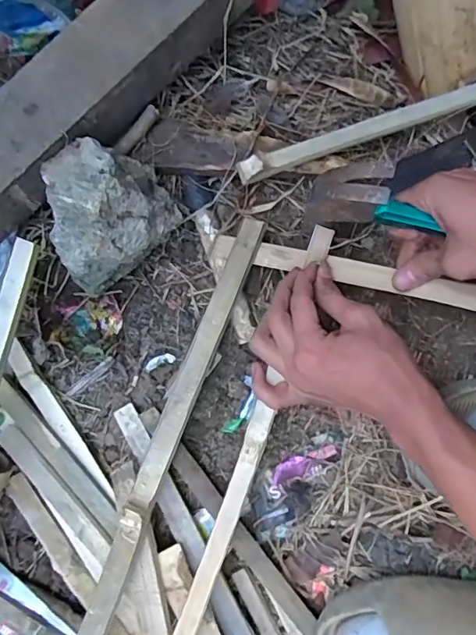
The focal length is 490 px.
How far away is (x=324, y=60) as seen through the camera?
1.625ft

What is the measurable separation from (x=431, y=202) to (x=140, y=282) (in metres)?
0.255

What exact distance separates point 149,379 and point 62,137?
0.205 meters

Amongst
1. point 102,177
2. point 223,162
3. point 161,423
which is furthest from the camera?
point 223,162

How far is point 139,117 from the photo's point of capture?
1.377 ft

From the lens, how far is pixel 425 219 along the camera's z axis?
36.1 cm

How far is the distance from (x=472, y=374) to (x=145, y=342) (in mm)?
290

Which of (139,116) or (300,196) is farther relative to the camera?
(300,196)

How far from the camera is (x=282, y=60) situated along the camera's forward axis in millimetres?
488

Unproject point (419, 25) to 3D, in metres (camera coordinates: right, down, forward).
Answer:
(0.166, -0.268, 0.447)

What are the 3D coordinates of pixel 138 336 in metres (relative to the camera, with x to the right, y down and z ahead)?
(-0.088, 0.017, 0.431)

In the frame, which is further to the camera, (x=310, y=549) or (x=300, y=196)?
(x=300, y=196)

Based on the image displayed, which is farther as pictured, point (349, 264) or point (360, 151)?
point (360, 151)

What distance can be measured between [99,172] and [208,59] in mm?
193

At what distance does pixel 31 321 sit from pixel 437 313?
0.357 meters

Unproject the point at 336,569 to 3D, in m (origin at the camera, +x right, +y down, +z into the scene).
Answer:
(0.084, 0.215, 0.416)

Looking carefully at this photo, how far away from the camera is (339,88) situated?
480mm

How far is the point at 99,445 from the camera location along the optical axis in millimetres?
421

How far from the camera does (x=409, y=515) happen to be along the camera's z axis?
409 millimetres

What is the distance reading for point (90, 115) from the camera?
0.373 metres

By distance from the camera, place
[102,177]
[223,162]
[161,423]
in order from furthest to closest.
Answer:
[223,162] → [161,423] → [102,177]

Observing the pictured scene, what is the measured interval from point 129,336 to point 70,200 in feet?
0.431

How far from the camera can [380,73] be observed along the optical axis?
50.7 cm
